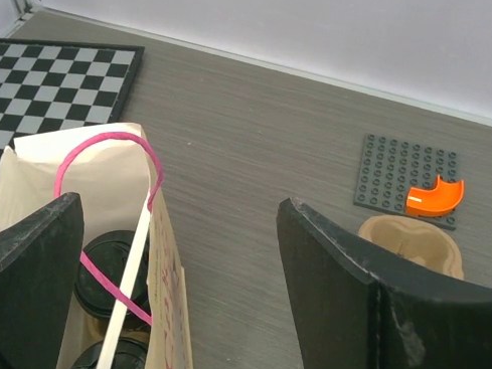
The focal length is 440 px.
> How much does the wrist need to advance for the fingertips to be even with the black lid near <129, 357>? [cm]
2.0 cm
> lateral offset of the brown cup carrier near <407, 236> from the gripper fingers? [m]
right: 0.252 m
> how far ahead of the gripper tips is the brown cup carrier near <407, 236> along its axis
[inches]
6.3 in
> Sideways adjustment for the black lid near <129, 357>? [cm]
left: 4.6 cm
